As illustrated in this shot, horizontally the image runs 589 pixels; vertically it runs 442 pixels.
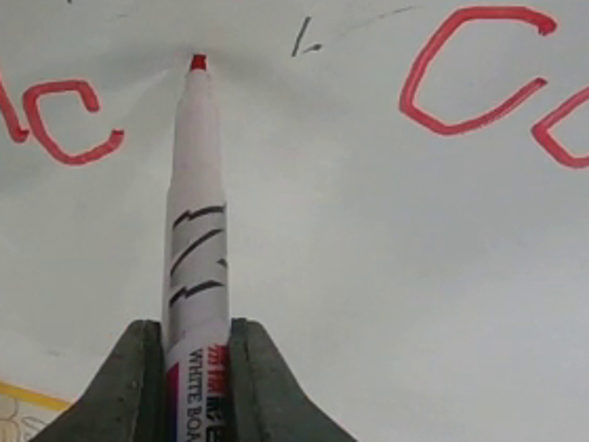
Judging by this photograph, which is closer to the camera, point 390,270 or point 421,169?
point 421,169

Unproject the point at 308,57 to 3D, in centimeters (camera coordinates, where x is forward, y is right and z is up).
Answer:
(17.9, 0.2, 3.2)

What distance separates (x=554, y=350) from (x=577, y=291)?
0.03m

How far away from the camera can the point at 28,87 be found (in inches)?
7.24

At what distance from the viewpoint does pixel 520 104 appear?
187 millimetres

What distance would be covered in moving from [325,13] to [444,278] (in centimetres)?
8.3

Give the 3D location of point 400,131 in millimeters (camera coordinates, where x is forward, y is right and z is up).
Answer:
(193, 21, 19)

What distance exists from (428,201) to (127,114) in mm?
69

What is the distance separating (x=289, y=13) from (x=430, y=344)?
0.361ft

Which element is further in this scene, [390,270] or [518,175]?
[390,270]

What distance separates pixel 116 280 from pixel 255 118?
66 mm

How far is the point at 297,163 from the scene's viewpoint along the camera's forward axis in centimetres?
20.0

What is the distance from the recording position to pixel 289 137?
0.19 meters

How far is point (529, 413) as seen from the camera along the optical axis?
10.68 inches

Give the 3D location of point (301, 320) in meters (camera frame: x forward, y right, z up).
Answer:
(0.241, 0.001, -0.026)

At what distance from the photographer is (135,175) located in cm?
20.2

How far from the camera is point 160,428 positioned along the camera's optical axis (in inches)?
4.31

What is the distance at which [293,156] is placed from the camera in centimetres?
19.8

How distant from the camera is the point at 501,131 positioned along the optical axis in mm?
193

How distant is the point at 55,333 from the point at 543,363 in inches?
5.25
